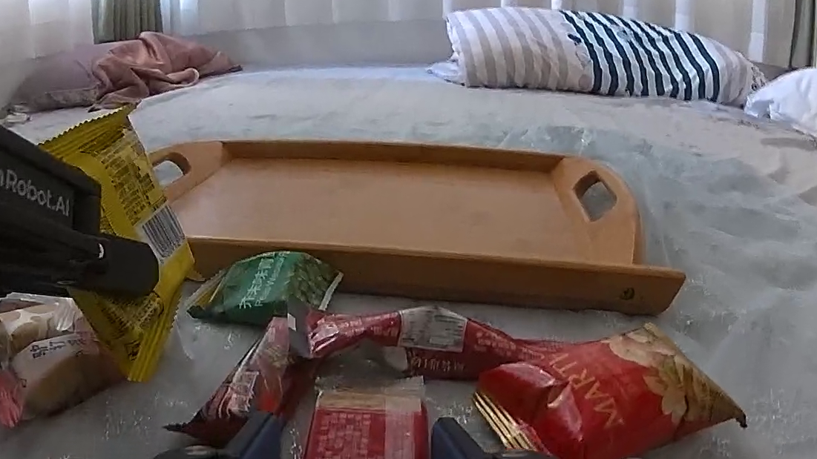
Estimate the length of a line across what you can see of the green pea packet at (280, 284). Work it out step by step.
Physical size ≈ 7.4 cm
Edges: (189, 310), (334, 269)
Apparent size = √((334 − 189)² + (310 − 269)²) = 151 px
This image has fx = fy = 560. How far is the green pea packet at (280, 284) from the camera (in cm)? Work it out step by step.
Distance from the camera = focal length × physical size ÷ apparent size = 560 × 7.4 ÷ 151 = 27.4 cm
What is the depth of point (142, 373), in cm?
18.4
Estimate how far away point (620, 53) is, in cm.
115.5
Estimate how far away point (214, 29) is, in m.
1.69
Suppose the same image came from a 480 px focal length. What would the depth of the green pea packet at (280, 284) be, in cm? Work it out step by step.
Distance from the camera = focal length × physical size ÷ apparent size = 480 × 7.4 ÷ 151 = 23.5 cm
